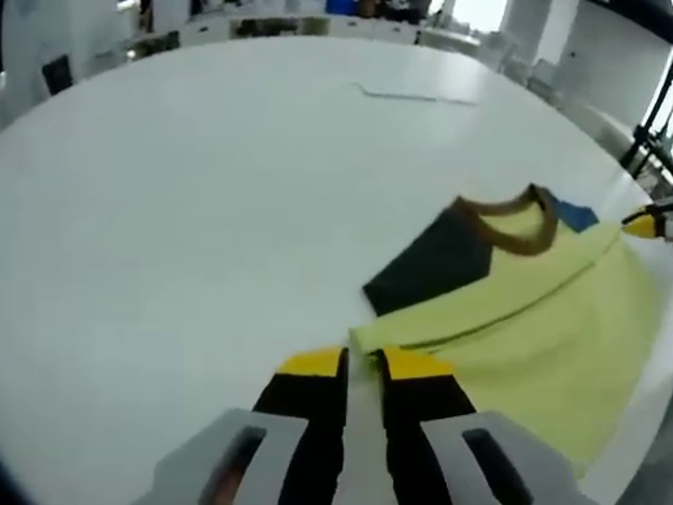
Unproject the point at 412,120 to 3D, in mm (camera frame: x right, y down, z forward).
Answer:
(97, -173, 325)

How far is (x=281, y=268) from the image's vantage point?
17.0 cm

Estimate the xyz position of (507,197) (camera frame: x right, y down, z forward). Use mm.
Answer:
(173, -54, 240)

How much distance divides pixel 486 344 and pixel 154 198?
0.269 meters

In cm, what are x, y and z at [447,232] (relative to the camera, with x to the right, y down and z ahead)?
(8.2, -1.4, 19.4)

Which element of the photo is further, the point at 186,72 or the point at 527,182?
the point at 186,72

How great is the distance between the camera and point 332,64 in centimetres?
47.2

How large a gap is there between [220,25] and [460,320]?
229.2 cm

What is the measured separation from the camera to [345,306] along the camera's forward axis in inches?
6.22

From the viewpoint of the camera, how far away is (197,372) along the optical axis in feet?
0.407

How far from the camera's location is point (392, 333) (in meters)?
0.137

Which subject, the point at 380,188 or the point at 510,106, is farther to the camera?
the point at 510,106

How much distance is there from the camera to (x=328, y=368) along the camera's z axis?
9.6 cm

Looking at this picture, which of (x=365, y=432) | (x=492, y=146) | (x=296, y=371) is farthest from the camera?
(x=492, y=146)

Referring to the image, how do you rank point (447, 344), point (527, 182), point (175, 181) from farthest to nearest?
point (527, 182), point (175, 181), point (447, 344)

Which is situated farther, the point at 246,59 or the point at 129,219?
the point at 246,59

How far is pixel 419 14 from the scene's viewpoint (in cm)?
173.5

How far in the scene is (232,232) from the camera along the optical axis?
7.25 inches

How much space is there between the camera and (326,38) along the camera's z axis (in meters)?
0.698

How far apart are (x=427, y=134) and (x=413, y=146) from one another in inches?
1.77

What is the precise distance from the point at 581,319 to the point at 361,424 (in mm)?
185

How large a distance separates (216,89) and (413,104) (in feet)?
1.027

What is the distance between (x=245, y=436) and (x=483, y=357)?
0.130 metres
